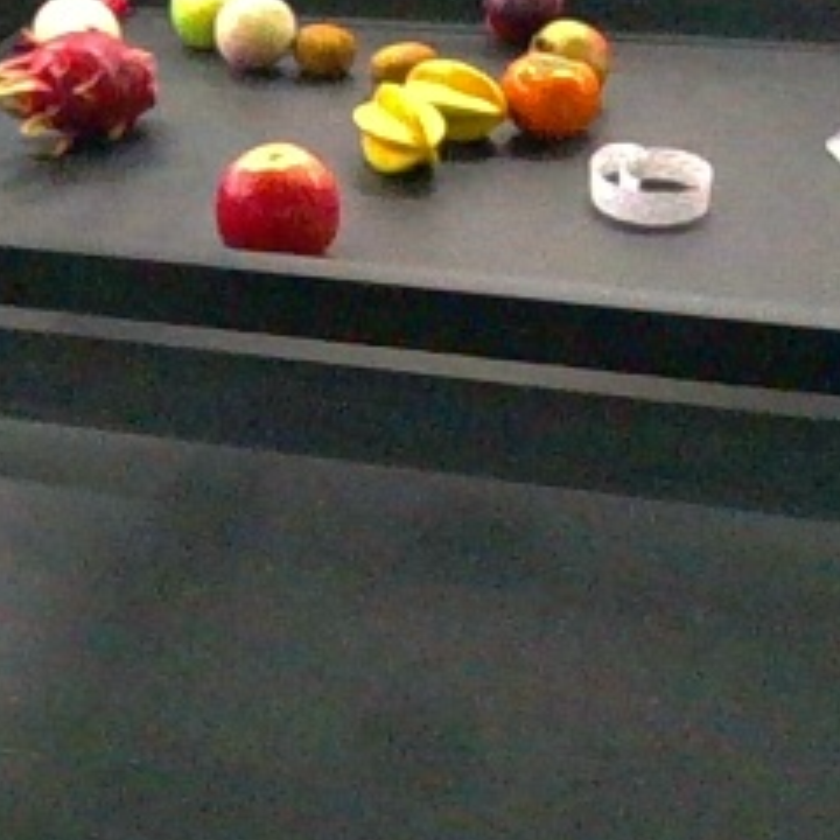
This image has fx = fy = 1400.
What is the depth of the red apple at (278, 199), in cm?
105.6
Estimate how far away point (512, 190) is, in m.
1.18
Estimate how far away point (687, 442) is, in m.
0.78
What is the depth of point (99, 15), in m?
1.39
